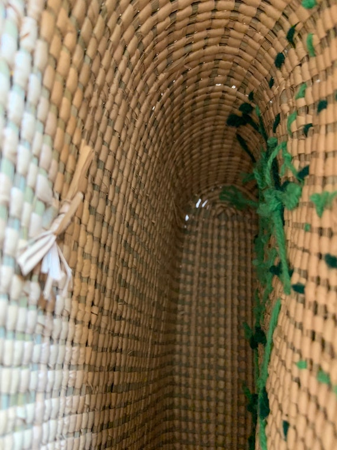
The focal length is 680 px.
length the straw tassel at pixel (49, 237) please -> approximately 0.055 metres
